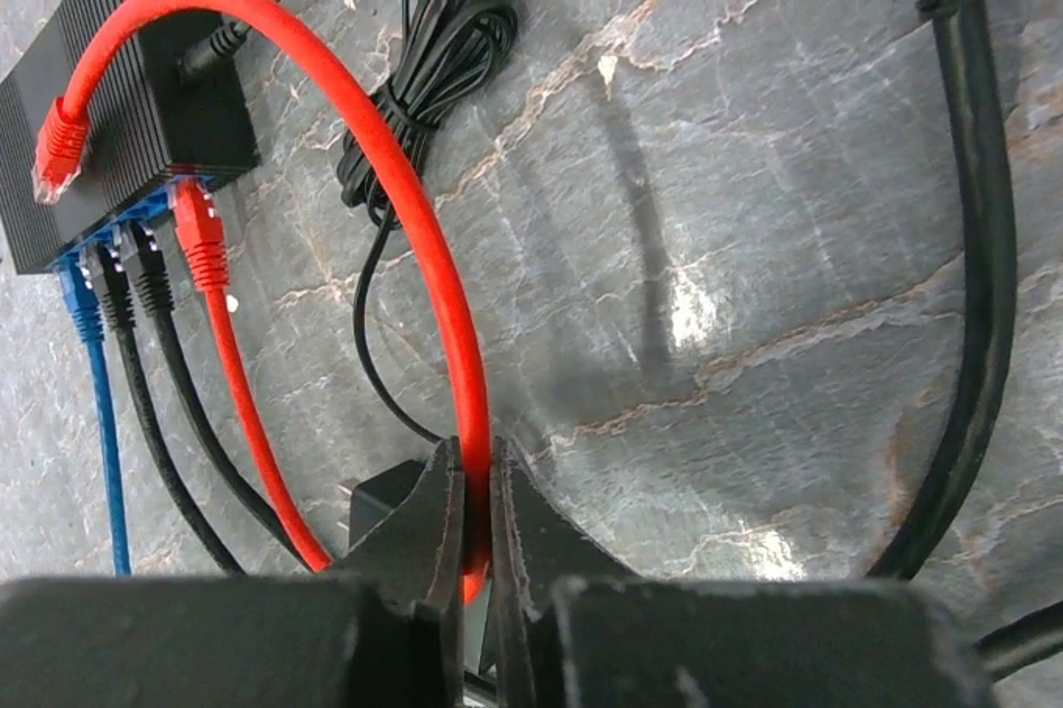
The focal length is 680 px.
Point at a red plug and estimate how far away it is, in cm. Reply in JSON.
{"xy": [200, 226], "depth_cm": 19.9}
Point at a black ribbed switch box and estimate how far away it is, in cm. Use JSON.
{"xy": [172, 128], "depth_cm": 18.9}
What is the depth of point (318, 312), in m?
0.211
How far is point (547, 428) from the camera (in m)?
0.168
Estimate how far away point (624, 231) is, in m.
0.144
